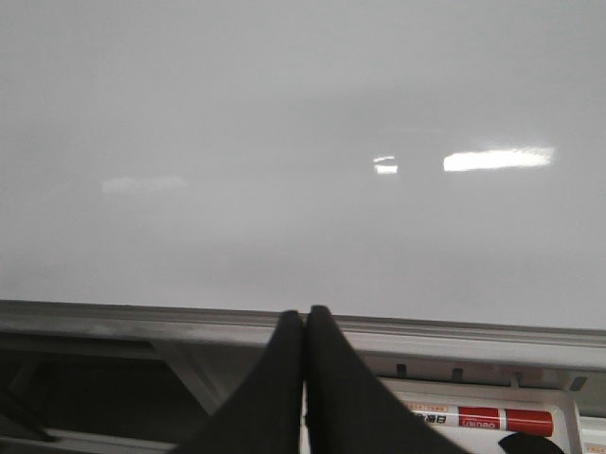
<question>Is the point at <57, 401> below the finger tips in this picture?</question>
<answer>Yes</answer>
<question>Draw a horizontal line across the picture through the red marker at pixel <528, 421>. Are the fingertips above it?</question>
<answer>Yes</answer>
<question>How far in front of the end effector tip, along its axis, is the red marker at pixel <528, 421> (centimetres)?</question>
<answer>About 16.1 centimetres</answer>
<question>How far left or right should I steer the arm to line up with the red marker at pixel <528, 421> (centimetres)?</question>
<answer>16.1 centimetres right</answer>
